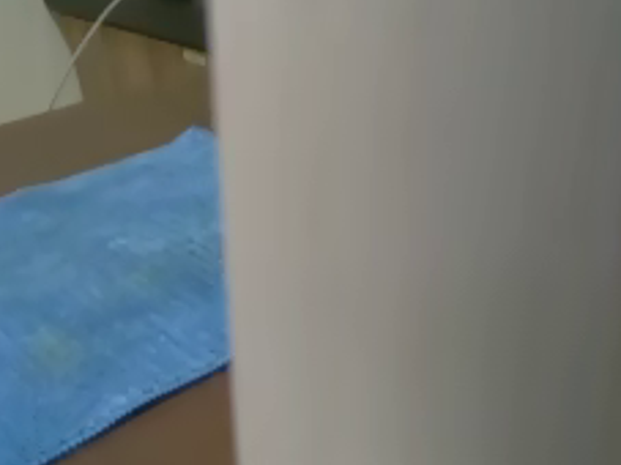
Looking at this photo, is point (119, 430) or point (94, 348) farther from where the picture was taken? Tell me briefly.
Point (94, 348) lies farther out.
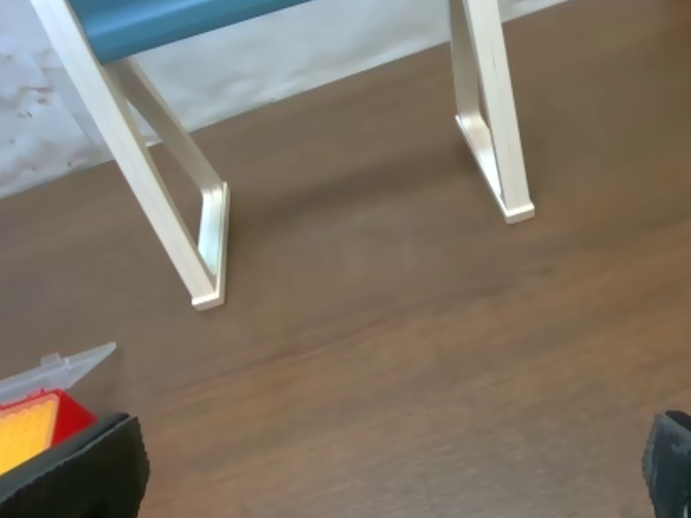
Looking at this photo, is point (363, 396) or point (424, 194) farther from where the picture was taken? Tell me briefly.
Point (424, 194) lies farther out.
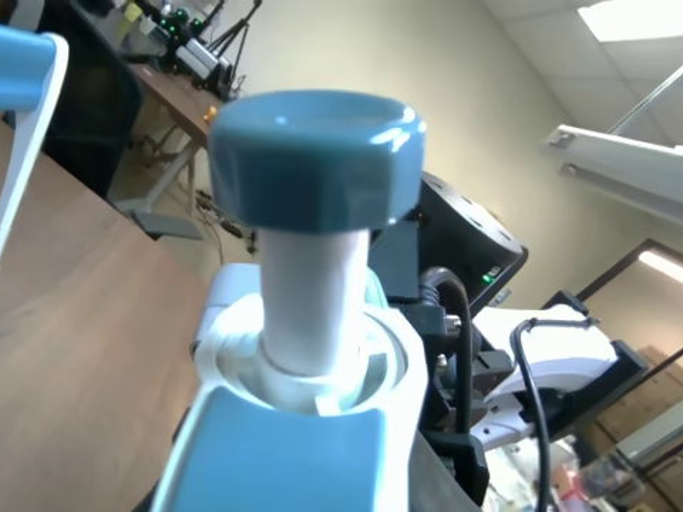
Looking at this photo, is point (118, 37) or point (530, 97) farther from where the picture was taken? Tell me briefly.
Point (530, 97) lies farther out.
